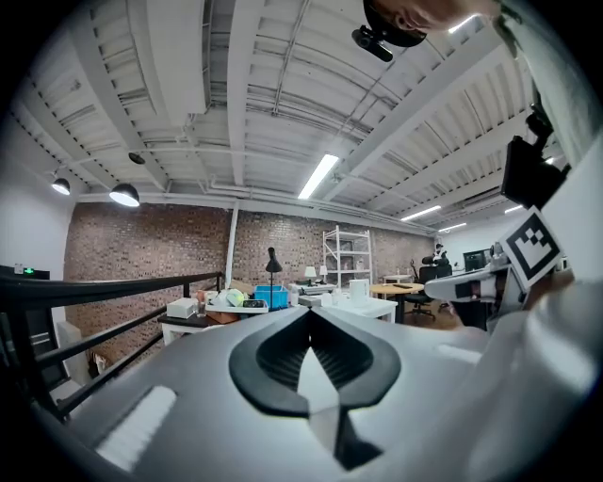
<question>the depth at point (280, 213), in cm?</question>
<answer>336.5</answer>
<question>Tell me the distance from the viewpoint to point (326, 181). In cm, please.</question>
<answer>299.1</answer>
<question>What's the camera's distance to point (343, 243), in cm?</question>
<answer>376.7</answer>
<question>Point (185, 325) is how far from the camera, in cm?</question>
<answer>61.1</answer>
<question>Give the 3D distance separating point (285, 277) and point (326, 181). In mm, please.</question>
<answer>2314</answer>
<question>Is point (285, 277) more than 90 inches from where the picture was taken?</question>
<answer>Yes.</answer>
